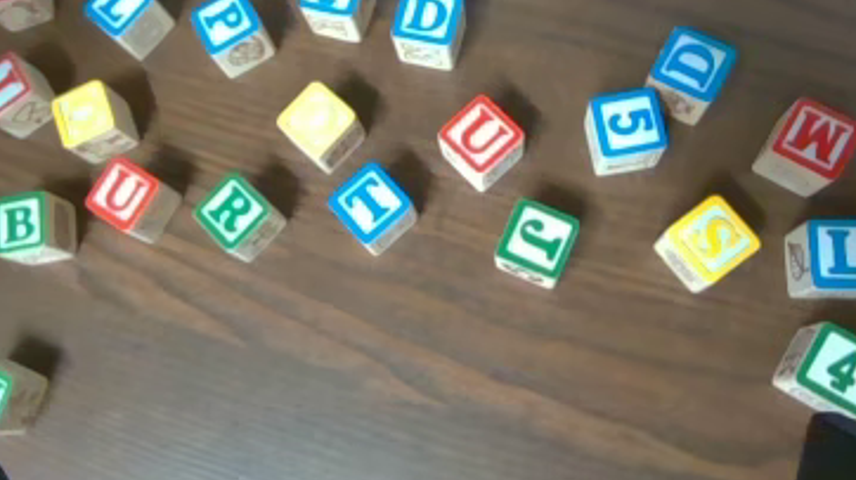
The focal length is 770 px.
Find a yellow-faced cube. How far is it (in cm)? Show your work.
Pixel: (708, 244)
Edge pixels: (674, 272), (738, 217)
Apparent span = √((738 - 674)² + (272 - 217)²) = 84 px
True span ≈ 3.6 cm
Depth = focal length × true span / apparent span = 770 × 3.6 / 84 = 33.0 cm
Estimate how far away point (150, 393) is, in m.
0.39
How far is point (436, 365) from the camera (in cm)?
37.0
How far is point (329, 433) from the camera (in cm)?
37.1
